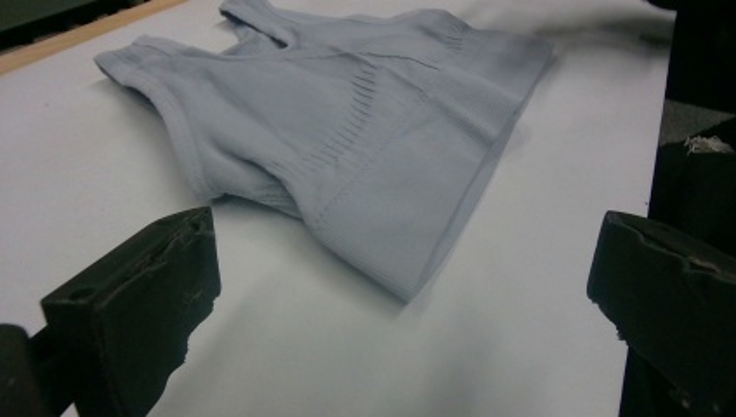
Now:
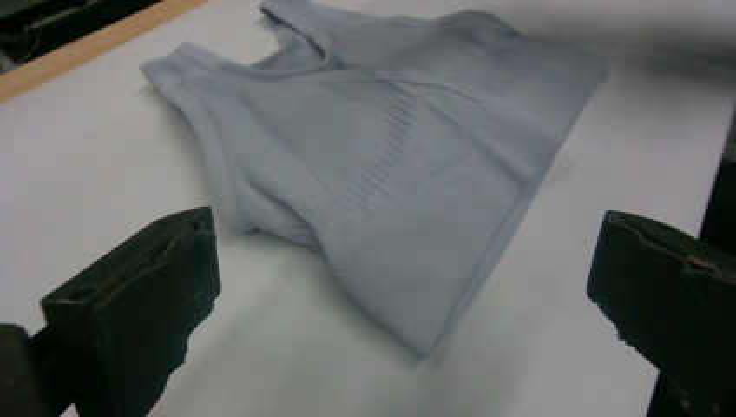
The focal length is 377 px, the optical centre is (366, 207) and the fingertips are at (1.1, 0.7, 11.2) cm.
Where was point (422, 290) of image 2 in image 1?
[400, 237]
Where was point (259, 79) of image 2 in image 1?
[222, 59]
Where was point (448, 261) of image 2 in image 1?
[423, 212]
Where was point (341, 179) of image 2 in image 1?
[310, 141]
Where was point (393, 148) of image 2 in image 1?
[360, 113]
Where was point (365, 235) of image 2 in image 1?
[338, 187]
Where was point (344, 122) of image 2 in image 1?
[310, 91]
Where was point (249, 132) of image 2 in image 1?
[213, 103]
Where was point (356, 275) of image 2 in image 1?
[332, 224]
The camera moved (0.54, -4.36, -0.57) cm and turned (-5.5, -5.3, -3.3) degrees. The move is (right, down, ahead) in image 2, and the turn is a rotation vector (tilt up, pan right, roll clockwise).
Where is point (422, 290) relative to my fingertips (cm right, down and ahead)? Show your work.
Match in image 1: (400, 237)
Lens distortion: small
Corrected for the turn = (400, 237) rotated by (5.5, 5.3, 3.3) degrees = (435, 204)
Parallax in y = 204 - 290 = -86 px
Pixels from centre = 204 - 207 = -3 px
Depth = (focal length · move down - pixels from centre · move ahead) / parallax = (377 · (-4.36) - (-3) · (-0.57)) / (-86) = (-1643.72 - 1.71) / (-86) = -1645.43 / (-86) = 19.1 cm
Right of the camera = (x - centre x) · depth / focal length = (422 - 366) · 19.1 / 377 = 2.8 cm
Down from the camera = (y - centre y) · depth / focal length = (290 - 207) · 19.1 / 377 = 4.2 cm
From the fingertips = (right, down, depth) - fingertips = (2.8, 4.2, 19.1) - (1.1, 0.7, 11.2) = (1.7, 3.5, 7.9) cm
If I closed now, would that point be between the fingertips? no
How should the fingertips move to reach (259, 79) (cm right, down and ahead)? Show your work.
Match in image 1: (222, 59)
Lens distortion: small
Corrected for the turn = (222, 59) rotated by (5.5, 5.3, 3.3) degrees = (265, 13)
Parallax in y = 13 - 79 = -66 px
Pixels from centre = 13 - 207 = -194 px
Depth = (focal length · move down - pixels from centre · move ahead) / parallax = (377 · (-4.36) - (-194) · (-0.57)) / (-66) = (-1643.72 - 110.58) / (-66) = -1754.3 / (-66) = 26.6 cm
Right of the camera = (x - centre x) · depth / focal length = (259 - 366) · 26.6 / 377 = -7.5 cm
Down from the camera = (y - centre y) · depth / focal length = (79 - 207) · 26.6 / 377 = -9.0 cm
From the fingertips = (right, down, depth) - fingertips = (-7.5, -9.0, 26.6) - (1.1, 0.7, 11.2) = (-8.6, -9.7, 15.4) cm
If I closed now, would that point be between the fingertips? no
